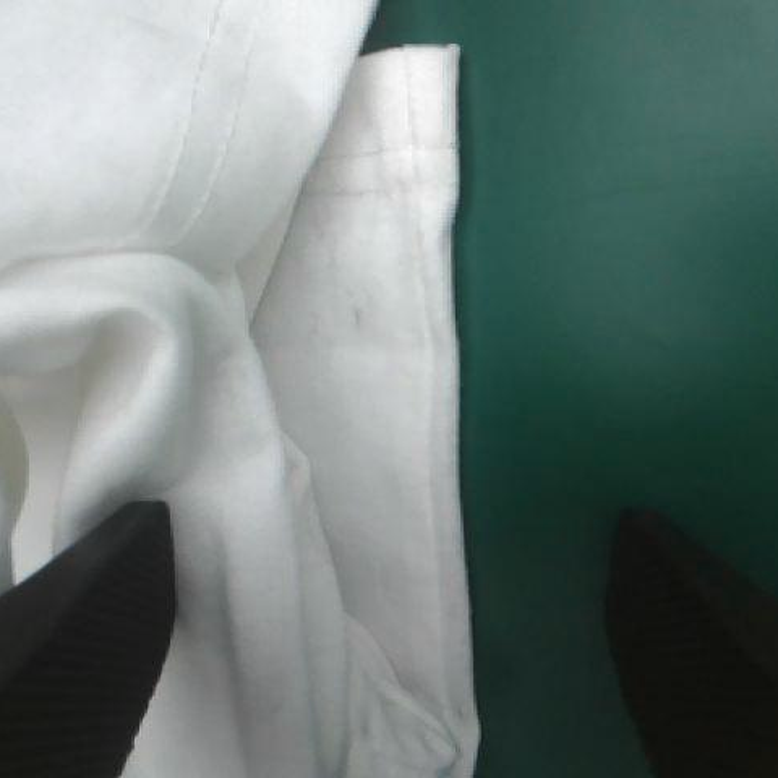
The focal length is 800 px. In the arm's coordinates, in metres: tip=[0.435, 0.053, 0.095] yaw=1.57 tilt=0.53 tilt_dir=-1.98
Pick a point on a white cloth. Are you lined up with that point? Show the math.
White cloth: at (88, 166)
Going straight down, the gripper lands at: (434, 530)
Error right in the picture ≈ -0.035 m
Error up in the picture ≈ 0.058 m
Picture right, in the arm's axes = (cos(yaw), sin(yaw)) = (cos(1.57), sin(1.57)) = (0.001, 1.000)
Picture up, in the arm's axes = (-sin(yaw), cos(yaw)) = (-1.000, 0.001)
Move = error right * picture right + error up * picture up = -0.035 * (0.001, 1.000) + 0.058 * (-1.000, 0.001) = (-0.058, -0.035) m
Target = tip + move = (0.435, 0.053) + (-0.058, -0.035) = (0.377, 0.018) m
Length of the move = sqrt((-0.058)^2 + (-0.035)^2) = 0.068 m
Lined up (within 0.02 m)? 0.068 >= 0.02, so no
